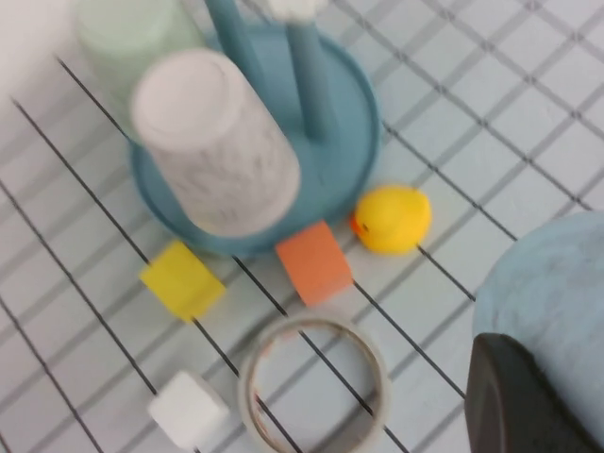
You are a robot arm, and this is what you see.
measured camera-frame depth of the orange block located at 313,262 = 36.6 centimeters
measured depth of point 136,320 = 39.7 centimeters
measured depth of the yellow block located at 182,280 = 37.9 centimeters
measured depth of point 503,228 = 39.0 centimeters
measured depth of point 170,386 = 36.2 centimeters
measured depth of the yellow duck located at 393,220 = 37.0 centimeters
